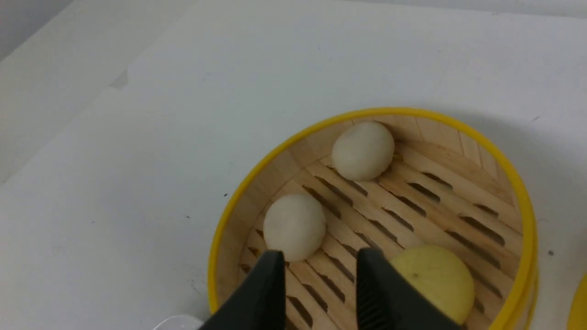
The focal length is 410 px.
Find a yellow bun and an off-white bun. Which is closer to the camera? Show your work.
Yellow bun: at (435, 280), depth ≈ 24.4 cm
Off-white bun: at (295, 226), depth ≈ 31.0 cm
Depths: 24.4 < 31.0
Closer: yellow bun
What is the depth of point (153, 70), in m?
0.723
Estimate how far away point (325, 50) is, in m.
0.553
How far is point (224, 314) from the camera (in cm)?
8.2
